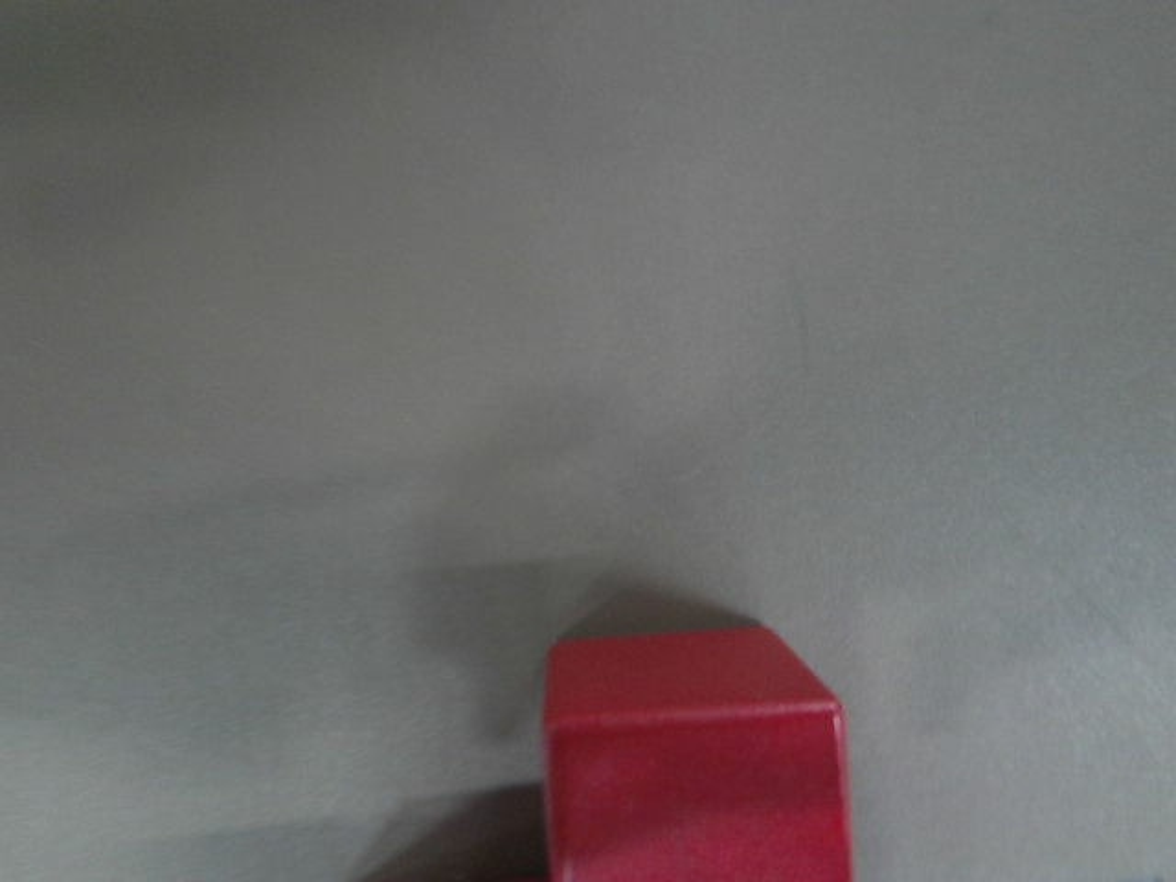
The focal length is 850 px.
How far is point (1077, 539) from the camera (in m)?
0.193
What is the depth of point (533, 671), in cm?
19.1
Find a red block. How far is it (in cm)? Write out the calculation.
Location: (695, 745)
Endpoints: (548, 754), (846, 754)
Span in pixels = 846 − 548 = 298 px
Real span ≈ 4.7 cm
Depth = focal length × real span ÷ span in pixels = 850 × 4.7 ÷ 298 = 13.4 cm
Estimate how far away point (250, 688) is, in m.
0.189
